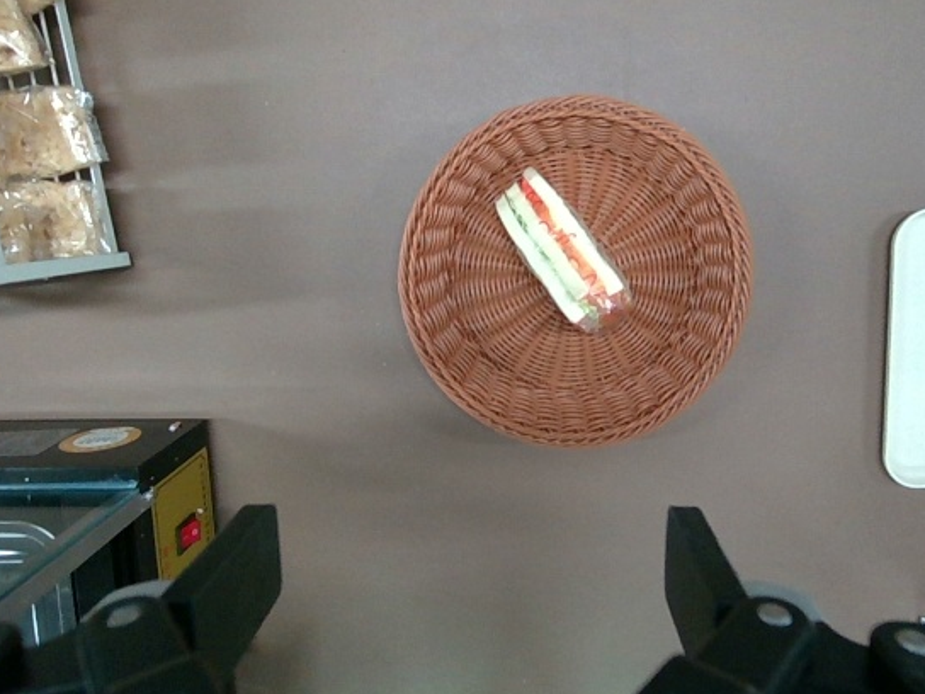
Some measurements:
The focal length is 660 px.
Can you tell me which way the gripper should slide sideways to line up with the round reddish-brown wicker basket located at column 471, row 347?
a: left
b: right
=> a: left
Does the gripper move away from the sandwich when it travels right?
a: Yes
b: No
=> b: No
To widen the gap from the sandwich, which vertical direction should the gripper move in the picture?
a: up
b: down
=> b: down
